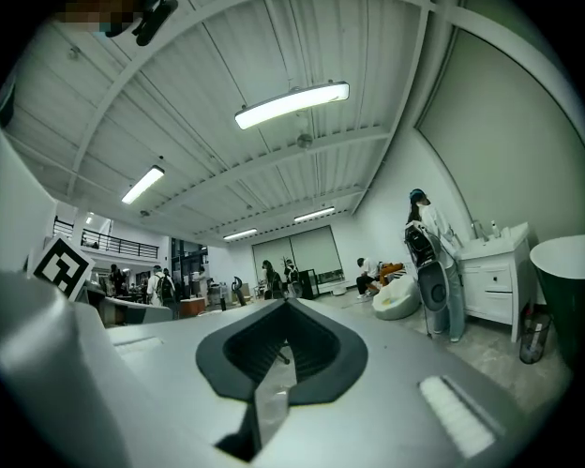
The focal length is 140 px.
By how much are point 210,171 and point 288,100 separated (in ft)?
5.583

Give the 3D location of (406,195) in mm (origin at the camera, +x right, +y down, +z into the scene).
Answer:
(2088, -689, 2167)

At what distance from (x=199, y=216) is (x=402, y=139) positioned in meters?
4.674

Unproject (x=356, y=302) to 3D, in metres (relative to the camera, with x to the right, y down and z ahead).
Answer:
(1.568, 1.672, 3.140)

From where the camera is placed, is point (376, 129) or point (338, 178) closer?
point (376, 129)

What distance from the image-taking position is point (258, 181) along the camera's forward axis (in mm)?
2676

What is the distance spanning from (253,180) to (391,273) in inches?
135.31

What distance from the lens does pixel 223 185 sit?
218.8cm

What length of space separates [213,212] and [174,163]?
5.820 feet

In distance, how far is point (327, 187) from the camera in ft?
11.269

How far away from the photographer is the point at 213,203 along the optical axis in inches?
117.97

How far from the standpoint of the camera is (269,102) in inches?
40.53

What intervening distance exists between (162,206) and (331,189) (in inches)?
160.72

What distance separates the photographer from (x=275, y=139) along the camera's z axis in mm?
1815

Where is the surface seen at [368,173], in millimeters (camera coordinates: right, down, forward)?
(1836, -1424, 3029)

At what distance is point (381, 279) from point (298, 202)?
109.52 inches

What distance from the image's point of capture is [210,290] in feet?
17.248

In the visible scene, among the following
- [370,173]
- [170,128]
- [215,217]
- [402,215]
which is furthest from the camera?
[215,217]

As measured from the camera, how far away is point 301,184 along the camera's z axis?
3088mm

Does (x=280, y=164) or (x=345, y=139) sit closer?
(x=345, y=139)

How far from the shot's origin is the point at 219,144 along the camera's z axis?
1652 millimetres

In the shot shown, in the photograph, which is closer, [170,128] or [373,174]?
[170,128]

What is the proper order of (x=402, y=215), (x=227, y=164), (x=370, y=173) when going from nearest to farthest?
1. (x=227, y=164)
2. (x=402, y=215)
3. (x=370, y=173)
